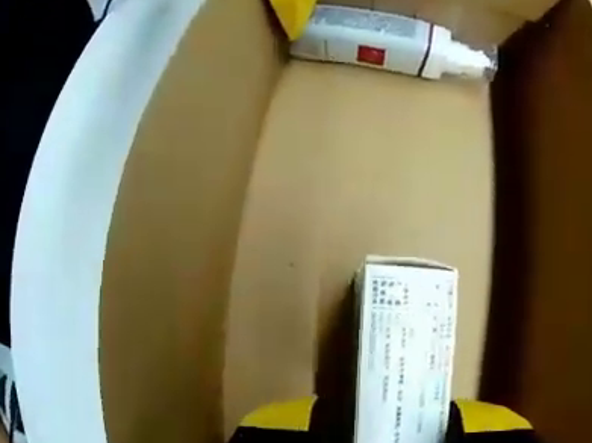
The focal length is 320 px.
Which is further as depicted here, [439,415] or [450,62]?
[450,62]

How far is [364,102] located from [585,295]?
0.147 metres

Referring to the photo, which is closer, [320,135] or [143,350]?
[143,350]

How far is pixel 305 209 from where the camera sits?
0.518 feet

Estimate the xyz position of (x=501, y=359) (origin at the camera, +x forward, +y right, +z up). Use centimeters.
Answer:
(12.3, 10.0, -6.8)

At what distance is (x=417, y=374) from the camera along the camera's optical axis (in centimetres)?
7.6

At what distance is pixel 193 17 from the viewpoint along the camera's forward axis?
8.7cm

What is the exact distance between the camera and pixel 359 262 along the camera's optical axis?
0.485 ft

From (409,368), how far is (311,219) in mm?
92

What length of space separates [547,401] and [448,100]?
0.552ft

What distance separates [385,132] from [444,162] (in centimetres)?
3.6

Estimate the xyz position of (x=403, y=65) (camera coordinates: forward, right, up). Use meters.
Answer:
(0.157, 0.055, 0.089)

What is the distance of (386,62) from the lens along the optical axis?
0.158 meters

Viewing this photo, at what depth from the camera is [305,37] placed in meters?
0.155

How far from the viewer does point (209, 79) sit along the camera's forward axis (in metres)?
0.107

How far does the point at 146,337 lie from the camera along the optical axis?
0.279 ft

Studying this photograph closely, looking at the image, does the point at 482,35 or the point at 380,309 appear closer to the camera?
the point at 380,309

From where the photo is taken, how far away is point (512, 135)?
0.150 metres

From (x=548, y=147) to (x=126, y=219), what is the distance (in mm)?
175

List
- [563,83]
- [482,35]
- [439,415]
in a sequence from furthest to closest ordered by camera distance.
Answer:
[482,35], [563,83], [439,415]

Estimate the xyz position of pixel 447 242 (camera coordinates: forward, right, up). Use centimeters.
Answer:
(14.4, 7.4, -1.0)

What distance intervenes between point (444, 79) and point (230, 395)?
0.704 ft

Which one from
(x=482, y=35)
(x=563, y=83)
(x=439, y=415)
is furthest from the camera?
(x=482, y=35)
